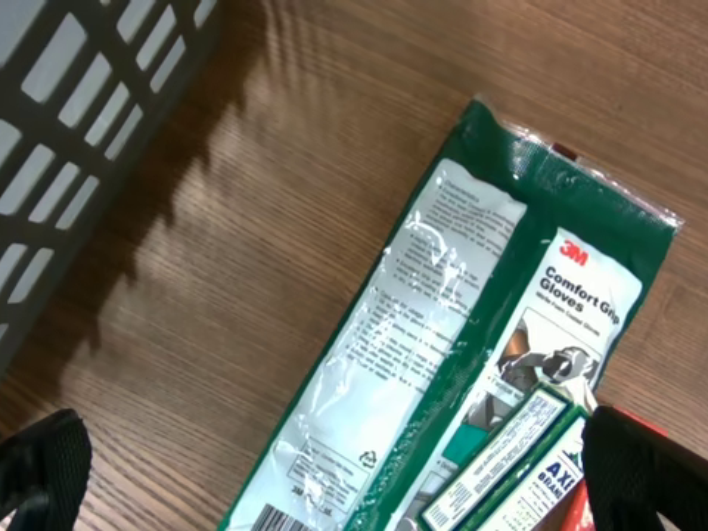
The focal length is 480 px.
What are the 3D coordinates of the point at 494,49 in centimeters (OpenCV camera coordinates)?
(8.1, -12.4, 27.6)

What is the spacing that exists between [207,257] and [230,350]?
5.1 centimetres

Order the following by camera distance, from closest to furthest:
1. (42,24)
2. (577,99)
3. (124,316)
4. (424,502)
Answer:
(42,24), (424,502), (124,316), (577,99)

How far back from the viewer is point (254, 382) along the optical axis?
9.80 inches

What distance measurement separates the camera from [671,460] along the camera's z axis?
0.070 m

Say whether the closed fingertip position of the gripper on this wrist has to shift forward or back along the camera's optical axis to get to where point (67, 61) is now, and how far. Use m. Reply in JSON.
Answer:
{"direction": "forward", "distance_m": 0.049}

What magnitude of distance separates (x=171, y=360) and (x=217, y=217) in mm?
79

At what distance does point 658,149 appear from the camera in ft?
0.905

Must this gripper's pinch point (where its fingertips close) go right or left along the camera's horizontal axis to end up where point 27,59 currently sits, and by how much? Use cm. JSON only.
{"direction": "left", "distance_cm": 8.6}

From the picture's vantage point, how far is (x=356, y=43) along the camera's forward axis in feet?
0.892

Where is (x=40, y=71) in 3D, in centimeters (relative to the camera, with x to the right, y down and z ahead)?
(-9.1, -5.6, 13.5)

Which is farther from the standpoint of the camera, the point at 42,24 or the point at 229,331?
the point at 229,331

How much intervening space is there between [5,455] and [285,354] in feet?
0.601

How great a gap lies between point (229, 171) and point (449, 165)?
11.8 cm

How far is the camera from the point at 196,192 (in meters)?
0.257

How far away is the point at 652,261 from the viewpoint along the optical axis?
26.6 cm

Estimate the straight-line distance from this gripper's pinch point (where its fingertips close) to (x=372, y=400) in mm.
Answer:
141

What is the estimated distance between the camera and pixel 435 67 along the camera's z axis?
10.75 inches

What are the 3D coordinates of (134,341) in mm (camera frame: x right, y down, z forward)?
(-115, 40, 247)

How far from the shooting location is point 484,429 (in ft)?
0.760

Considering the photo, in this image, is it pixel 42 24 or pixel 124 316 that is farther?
pixel 124 316

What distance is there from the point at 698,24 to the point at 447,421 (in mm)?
274

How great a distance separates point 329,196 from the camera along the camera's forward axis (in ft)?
0.857

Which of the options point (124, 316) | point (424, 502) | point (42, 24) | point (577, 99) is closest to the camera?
point (42, 24)

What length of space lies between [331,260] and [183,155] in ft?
0.325

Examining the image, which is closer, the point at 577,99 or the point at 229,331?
the point at 229,331

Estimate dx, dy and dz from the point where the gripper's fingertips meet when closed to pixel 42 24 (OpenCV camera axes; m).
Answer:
(-0.081, -0.100, 0.032)
